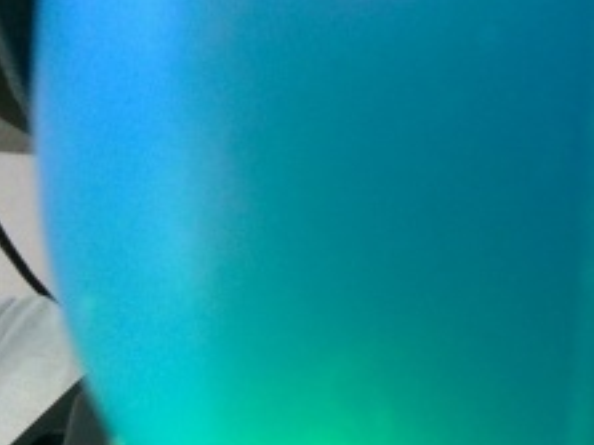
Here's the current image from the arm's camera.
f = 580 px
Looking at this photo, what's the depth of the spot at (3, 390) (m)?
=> 0.395 m
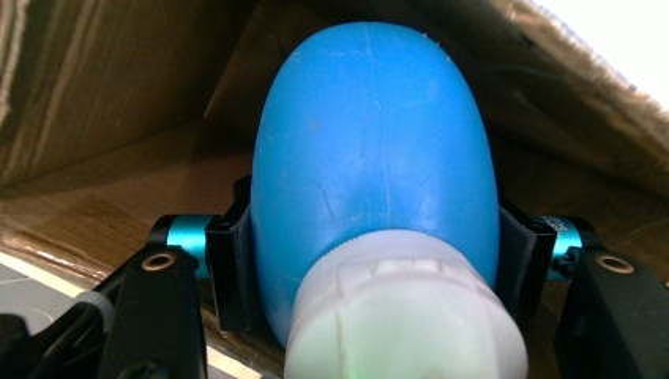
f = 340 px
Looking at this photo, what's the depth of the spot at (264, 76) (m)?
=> 0.225 m
